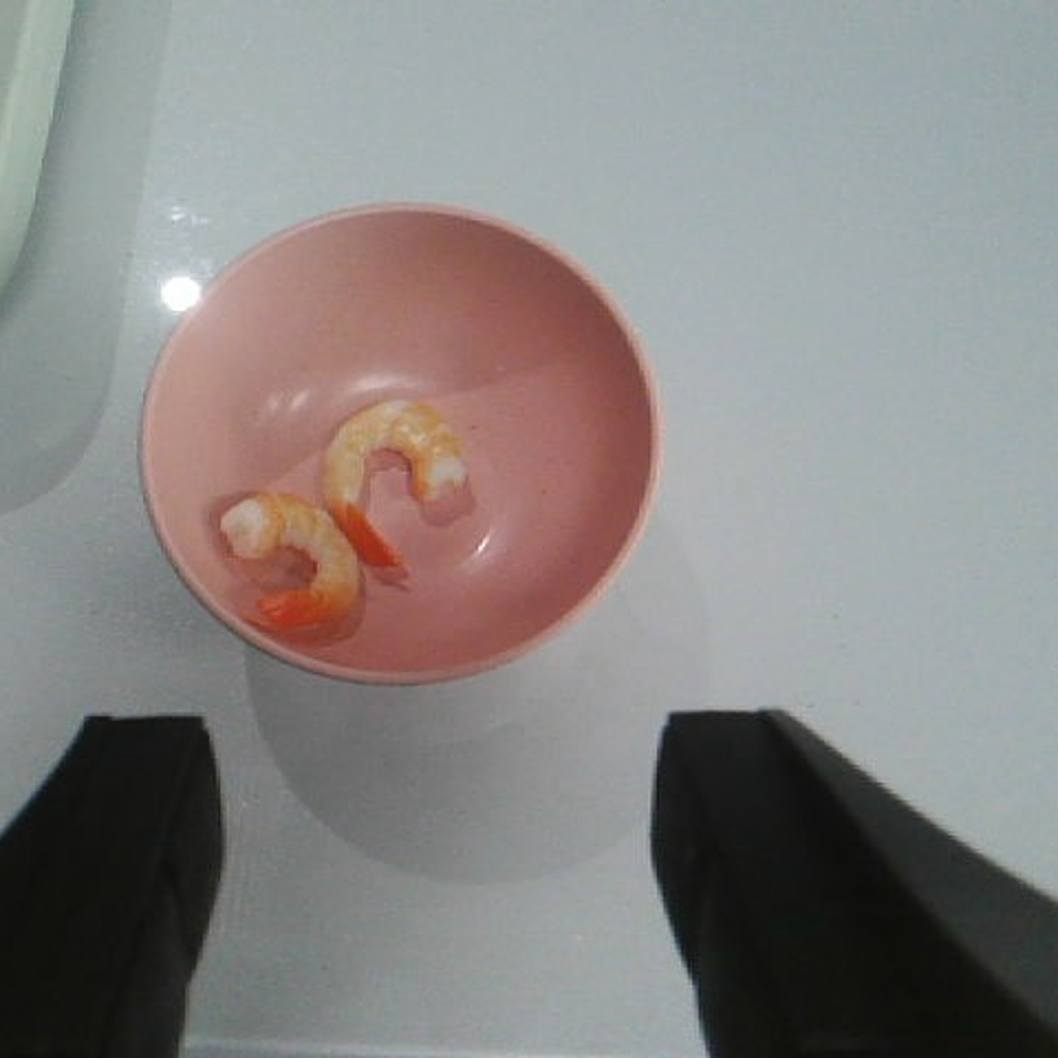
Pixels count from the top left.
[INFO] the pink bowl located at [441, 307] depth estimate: 32.6 cm
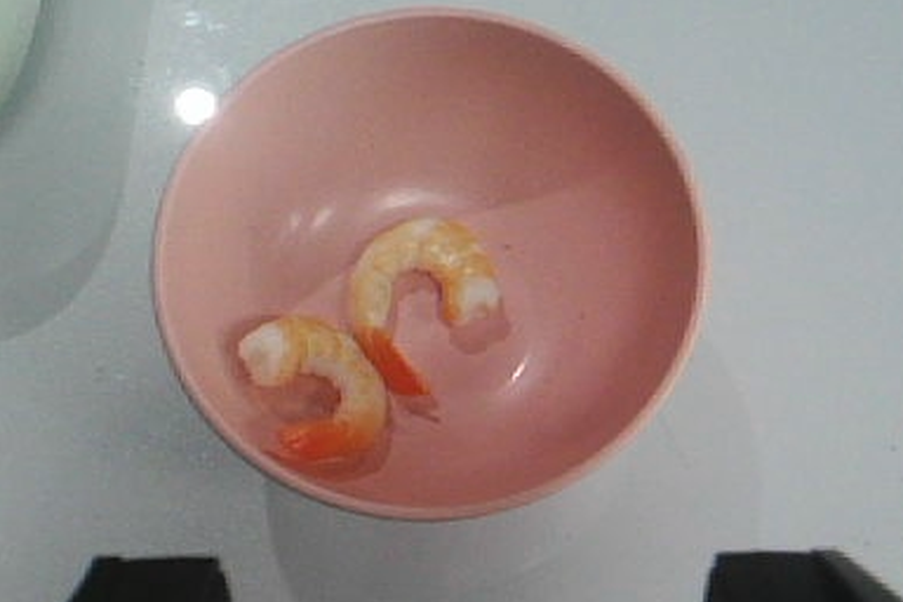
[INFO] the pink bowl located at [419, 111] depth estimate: 32.5 cm
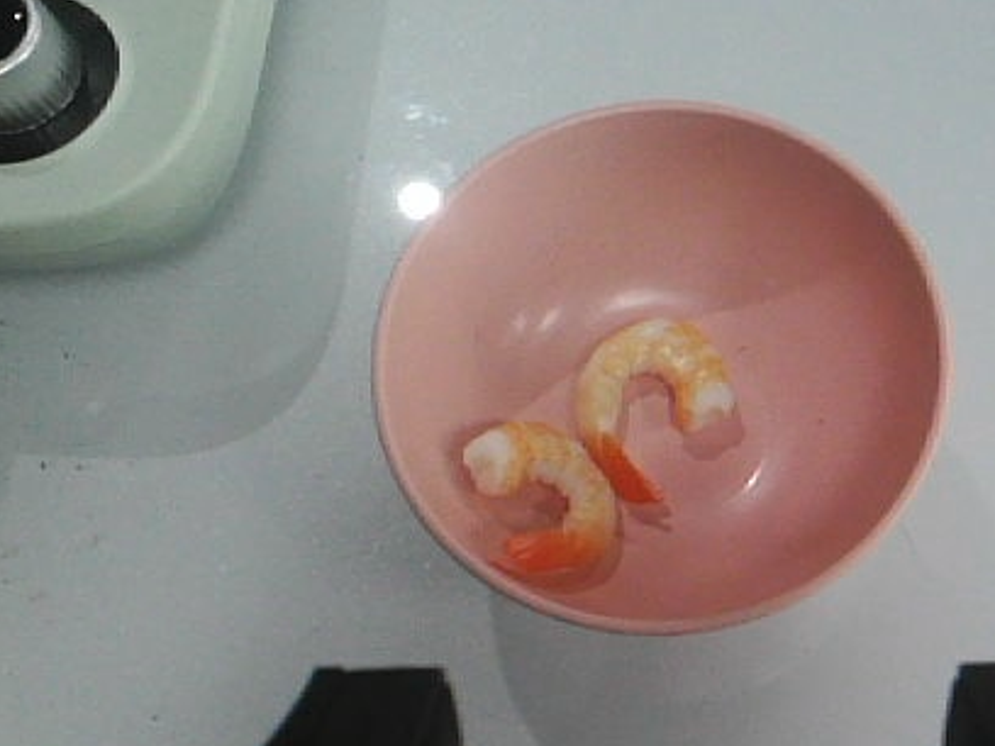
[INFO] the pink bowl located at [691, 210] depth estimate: 32.5 cm
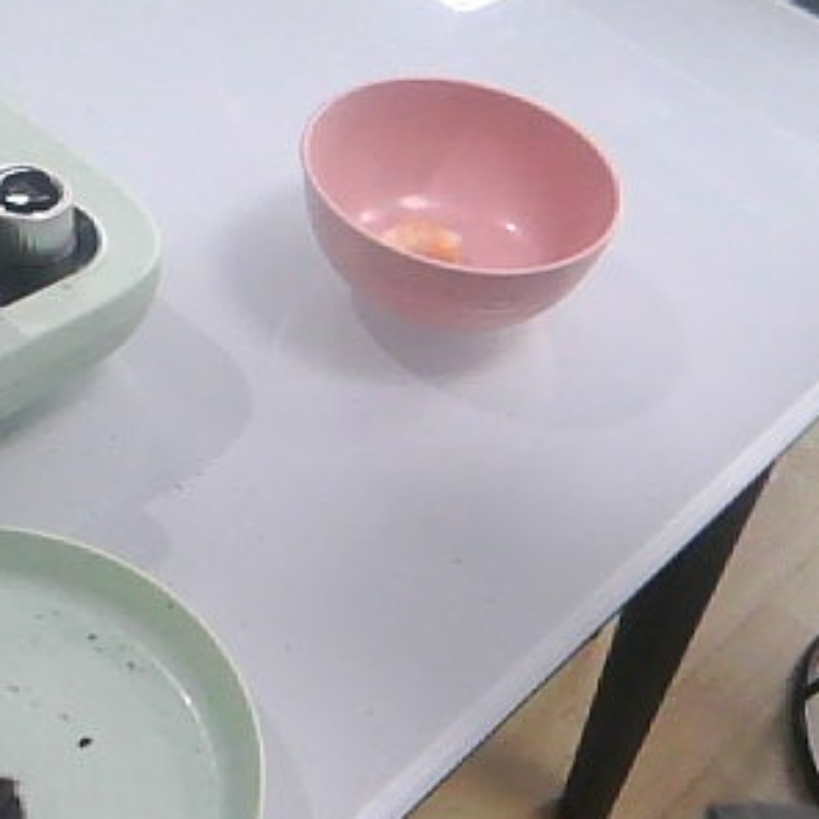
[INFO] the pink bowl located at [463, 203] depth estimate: 61.5 cm
